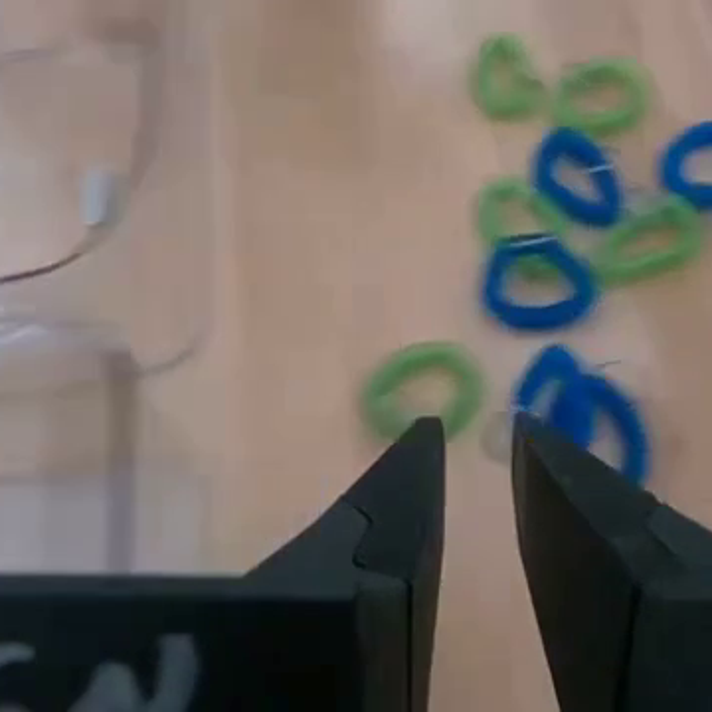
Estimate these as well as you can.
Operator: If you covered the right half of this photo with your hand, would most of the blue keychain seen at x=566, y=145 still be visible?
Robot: no
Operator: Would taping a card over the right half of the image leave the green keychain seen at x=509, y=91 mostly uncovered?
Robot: no
